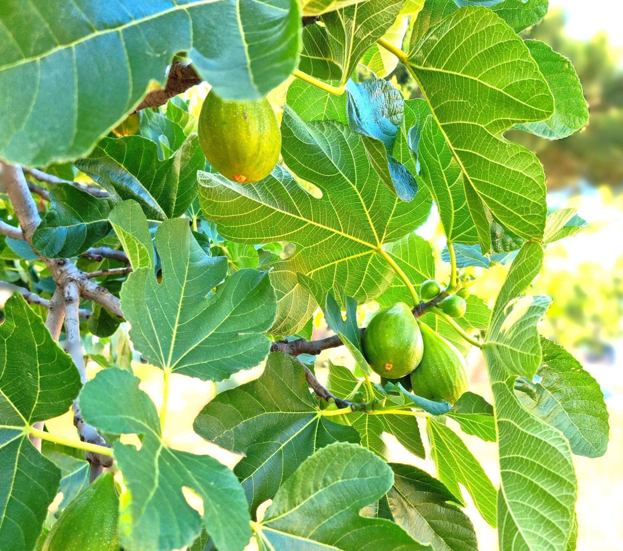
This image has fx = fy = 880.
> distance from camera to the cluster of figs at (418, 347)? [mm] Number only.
627
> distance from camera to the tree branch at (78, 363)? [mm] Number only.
631
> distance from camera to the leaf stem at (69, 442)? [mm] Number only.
493
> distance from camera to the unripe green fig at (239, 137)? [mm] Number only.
512
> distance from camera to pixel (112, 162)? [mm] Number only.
667
